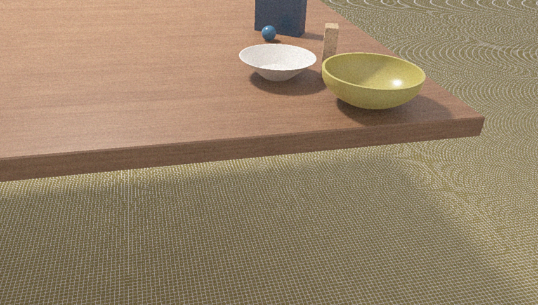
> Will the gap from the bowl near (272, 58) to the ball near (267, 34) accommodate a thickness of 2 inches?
Yes.
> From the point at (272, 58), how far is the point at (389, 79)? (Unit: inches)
7
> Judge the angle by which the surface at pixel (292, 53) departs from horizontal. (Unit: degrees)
42
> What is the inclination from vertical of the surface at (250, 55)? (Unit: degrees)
49
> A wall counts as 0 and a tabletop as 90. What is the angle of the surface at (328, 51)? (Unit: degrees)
0
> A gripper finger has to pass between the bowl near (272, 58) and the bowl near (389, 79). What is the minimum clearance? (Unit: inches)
1
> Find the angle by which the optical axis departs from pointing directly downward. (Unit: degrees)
59
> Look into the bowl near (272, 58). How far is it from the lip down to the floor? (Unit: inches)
1
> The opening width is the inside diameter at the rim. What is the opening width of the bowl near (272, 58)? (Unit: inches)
4
